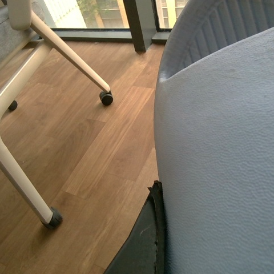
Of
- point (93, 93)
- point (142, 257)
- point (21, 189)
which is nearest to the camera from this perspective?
point (142, 257)

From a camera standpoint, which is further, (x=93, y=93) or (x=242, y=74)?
(x=93, y=93)

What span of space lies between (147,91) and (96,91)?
0.248 m

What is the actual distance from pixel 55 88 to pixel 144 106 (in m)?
0.521

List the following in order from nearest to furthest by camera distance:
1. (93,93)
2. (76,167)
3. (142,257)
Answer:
(142,257) < (76,167) < (93,93)

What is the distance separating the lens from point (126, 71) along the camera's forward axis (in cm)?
111.5

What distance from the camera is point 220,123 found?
0.212 ft

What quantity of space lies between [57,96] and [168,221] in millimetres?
1115

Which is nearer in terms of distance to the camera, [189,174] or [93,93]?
[189,174]

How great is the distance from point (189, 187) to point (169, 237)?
19mm

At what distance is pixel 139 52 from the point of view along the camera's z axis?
1220mm

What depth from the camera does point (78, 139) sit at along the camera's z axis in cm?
85.5

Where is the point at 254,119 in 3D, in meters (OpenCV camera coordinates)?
(0.031, -0.005, 0.060)

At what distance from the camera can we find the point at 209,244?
6.2 cm

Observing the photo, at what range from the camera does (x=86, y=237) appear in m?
0.602

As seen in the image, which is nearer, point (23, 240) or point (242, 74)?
point (242, 74)

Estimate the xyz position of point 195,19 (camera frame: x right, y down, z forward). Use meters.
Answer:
(0.022, -0.043, 0.083)

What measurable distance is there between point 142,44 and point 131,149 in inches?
24.89

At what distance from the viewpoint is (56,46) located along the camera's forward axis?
62.1cm

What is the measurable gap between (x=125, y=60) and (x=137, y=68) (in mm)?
129

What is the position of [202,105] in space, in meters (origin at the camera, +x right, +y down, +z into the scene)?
(0.020, -0.010, 0.070)

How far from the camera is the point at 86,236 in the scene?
1.983 feet

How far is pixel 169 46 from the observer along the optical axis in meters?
0.089
